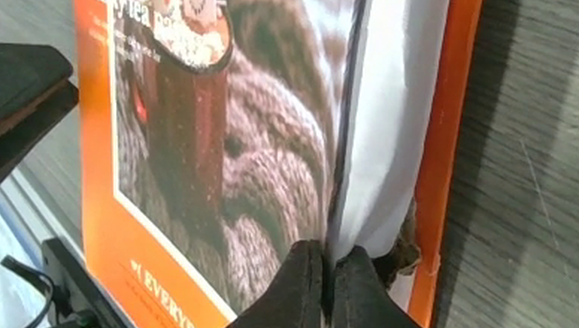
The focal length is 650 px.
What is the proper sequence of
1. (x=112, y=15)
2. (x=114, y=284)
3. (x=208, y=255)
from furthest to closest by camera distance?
(x=114, y=284) > (x=112, y=15) > (x=208, y=255)

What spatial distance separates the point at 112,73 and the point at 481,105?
14.1 centimetres

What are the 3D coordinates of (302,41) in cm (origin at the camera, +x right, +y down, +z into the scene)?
(0.3, -2.6, 13.7)

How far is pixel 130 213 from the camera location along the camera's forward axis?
0.247m

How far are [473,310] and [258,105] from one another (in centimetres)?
7.3

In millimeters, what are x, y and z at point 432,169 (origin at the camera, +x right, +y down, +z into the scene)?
(32, 1, 140)

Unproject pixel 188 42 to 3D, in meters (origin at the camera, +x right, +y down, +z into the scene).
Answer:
(-0.027, -0.034, 0.184)

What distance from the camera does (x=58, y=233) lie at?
44.1cm

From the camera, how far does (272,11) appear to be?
14.6 centimetres

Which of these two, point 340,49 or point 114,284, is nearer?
point 340,49

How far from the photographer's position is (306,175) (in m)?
0.144

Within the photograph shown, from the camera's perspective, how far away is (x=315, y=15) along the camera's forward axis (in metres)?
0.132

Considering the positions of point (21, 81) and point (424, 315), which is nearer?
point (424, 315)

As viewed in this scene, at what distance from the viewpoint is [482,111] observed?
142 mm

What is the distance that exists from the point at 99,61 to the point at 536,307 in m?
0.176

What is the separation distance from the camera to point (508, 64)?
13.5 centimetres

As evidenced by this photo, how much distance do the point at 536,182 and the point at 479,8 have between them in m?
0.040

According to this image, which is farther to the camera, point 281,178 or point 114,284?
point 114,284

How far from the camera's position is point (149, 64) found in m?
0.208

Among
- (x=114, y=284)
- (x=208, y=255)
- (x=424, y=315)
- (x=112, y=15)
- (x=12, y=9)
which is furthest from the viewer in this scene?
(x=12, y=9)

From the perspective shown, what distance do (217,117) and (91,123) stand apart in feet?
0.342

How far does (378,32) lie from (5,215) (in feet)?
1.643

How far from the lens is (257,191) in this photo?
0.166 metres
